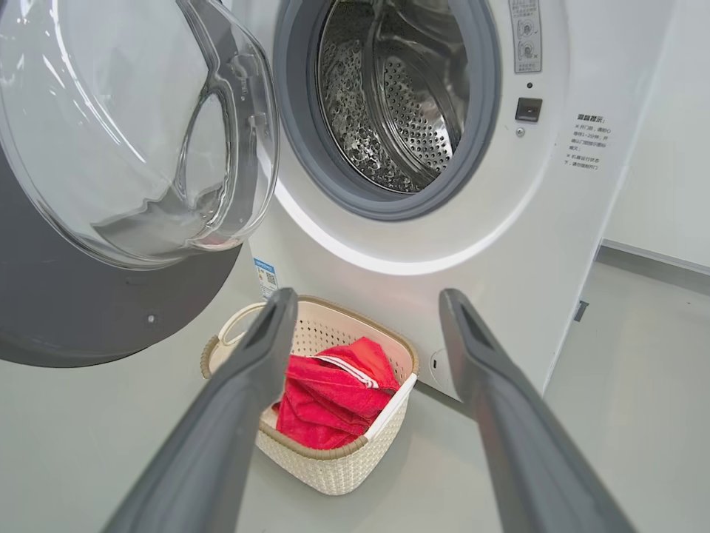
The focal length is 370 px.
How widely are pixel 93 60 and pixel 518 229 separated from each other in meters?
0.392

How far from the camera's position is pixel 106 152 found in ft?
0.881

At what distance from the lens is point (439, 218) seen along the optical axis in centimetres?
45.9

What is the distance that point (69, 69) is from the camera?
0.801 feet

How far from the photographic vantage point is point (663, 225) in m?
0.797

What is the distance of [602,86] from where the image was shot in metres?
0.300

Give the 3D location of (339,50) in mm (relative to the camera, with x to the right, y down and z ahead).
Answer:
(-21, -283, 498)

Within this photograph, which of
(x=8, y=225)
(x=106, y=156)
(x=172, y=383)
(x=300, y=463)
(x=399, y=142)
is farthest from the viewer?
(x=172, y=383)

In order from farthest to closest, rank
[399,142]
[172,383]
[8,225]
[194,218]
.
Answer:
1. [172,383]
2. [399,142]
3. [194,218]
4. [8,225]

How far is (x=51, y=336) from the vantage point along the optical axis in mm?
248

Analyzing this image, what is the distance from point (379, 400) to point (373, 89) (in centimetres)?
41.1

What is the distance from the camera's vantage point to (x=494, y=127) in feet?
1.245

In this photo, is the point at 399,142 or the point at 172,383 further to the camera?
the point at 172,383

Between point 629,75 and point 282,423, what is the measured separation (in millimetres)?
519

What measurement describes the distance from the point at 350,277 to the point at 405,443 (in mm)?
266

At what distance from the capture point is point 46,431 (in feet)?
1.820

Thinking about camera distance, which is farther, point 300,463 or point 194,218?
point 300,463

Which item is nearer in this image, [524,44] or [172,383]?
[524,44]

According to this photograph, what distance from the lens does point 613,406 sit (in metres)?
0.566

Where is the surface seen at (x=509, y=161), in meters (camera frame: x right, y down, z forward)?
(0.158, -0.107, 0.382)

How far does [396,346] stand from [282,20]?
45.2 centimetres

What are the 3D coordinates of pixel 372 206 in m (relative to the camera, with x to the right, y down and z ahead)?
(0.024, -0.081, 0.509)

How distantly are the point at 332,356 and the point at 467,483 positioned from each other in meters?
0.254
